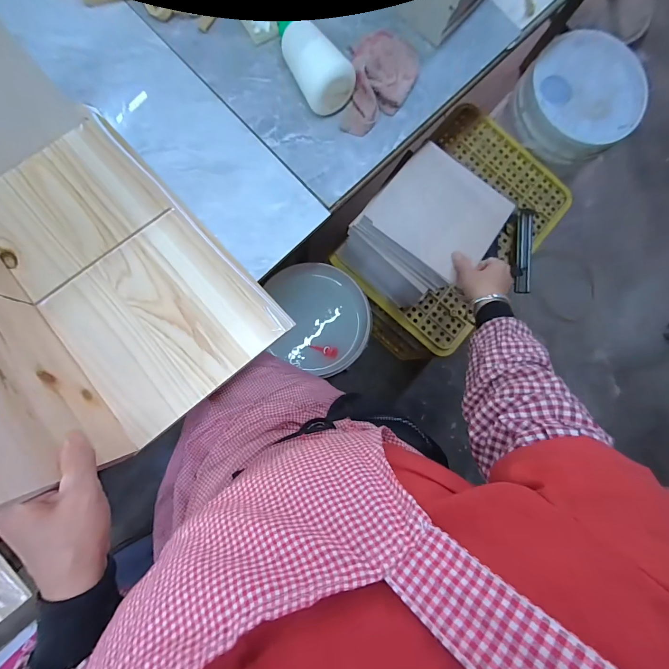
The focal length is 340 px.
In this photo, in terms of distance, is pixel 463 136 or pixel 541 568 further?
pixel 463 136

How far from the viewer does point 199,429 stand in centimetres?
50.6

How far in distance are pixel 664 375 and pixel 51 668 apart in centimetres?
174.6

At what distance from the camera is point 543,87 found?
87.2 cm

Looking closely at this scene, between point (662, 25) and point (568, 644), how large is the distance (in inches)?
88.50

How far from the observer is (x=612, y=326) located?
128.2cm

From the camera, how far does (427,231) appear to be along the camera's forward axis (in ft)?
1.956

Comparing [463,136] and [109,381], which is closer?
[109,381]

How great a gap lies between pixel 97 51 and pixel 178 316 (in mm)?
370

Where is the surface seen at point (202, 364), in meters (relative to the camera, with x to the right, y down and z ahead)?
(-0.153, 0.035, 0.395)

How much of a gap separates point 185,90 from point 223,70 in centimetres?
5.6

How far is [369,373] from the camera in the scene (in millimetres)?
1127

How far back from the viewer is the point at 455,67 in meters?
0.489

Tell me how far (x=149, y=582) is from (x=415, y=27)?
2.219ft

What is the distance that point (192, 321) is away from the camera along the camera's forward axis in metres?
0.397

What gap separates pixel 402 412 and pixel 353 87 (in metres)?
0.913

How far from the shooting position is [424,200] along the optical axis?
1.975 feet

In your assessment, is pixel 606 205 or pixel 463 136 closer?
pixel 463 136

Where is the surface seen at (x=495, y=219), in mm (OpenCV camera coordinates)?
(284, -203, 609)

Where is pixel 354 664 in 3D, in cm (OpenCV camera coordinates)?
(0.8, 13.8, 14.2)

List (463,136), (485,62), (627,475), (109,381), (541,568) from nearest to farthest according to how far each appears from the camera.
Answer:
(541,568)
(627,475)
(109,381)
(485,62)
(463,136)

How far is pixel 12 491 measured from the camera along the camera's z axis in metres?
0.225

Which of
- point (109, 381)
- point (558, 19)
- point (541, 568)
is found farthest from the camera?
point (558, 19)
